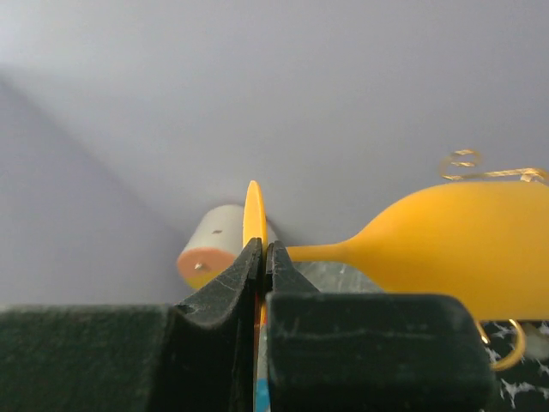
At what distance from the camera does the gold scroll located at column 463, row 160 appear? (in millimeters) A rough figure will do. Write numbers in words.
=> six hundred thirty-two millimetres
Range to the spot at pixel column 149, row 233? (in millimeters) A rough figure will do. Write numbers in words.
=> one thousand fifty-four millimetres
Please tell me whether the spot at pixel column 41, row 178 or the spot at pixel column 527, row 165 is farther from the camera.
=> the spot at pixel column 41, row 178
